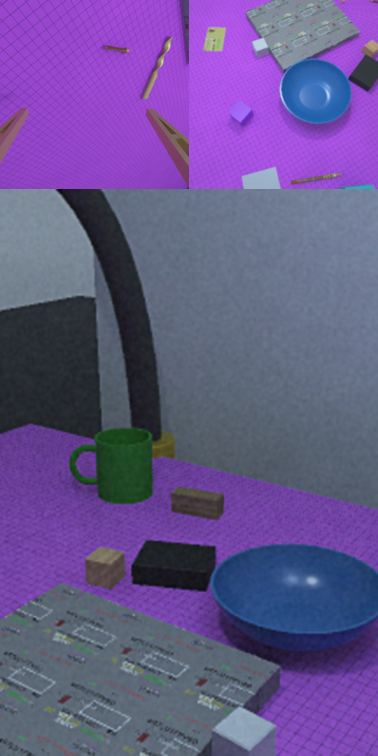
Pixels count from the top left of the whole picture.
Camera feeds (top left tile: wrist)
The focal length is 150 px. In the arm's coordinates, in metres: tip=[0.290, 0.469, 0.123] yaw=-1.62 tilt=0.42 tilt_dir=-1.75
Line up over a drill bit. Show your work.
Drill bit: at (158, 66)
Where the gripper would land: (51, 63)
Gap right in the picture: about 0.203 m
Gap up in the picture: about -0.029 m
Picture right, in the arm's axes = (cos(yaw), sin(yaw)) = (cos(-1.62), sin(-1.62)) = (-0.049, -0.999)
Picture up, in the arm's axes = (-sin(yaw), cos(yaw)) = (0.999, -0.049)
Move = gap right * picture right + gap up * picture up = 0.203 * (-0.049, -0.999) + (-0.029) * (0.999, -0.049) = (-0.039, -0.201) m
New position = tip + move = (0.290, 0.469) + (-0.039, -0.201) = (0.251, 0.268) m
Distance to move = sqrt((-0.039)^2 + (-0.201)^2) = 0.205 m
Lined up to begin with (within 0.02 m)? 0.205 >= 0.02, so no
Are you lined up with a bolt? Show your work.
Bolt: at (117, 49)
Where the gripper would land: (51, 63)
Gap right in the picture: about 0.104 m
Gap up in the picture: about 0.012 m
Picture right, in the arm's axes = (cos(yaw), sin(yaw)) = (cos(-1.62), sin(-1.62)) = (-0.049, -0.999)
Picture up, in the arm's axes = (-sin(yaw), cos(yaw)) = (0.999, -0.049)
Move = gap right * picture right + gap up * picture up = 0.104 * (-0.049, -0.999) + 0.012 * (0.999, -0.049) = (0.007, -0.104) m
New position = tip + move = (0.290, 0.469) + (0.007, -0.104) = (0.297, 0.365) m
Distance to move = sqrt(0.007^2 + (-0.104)^2) = 0.104 m
Lined up (within 0.02 m)? 0.104 >= 0.02, so no
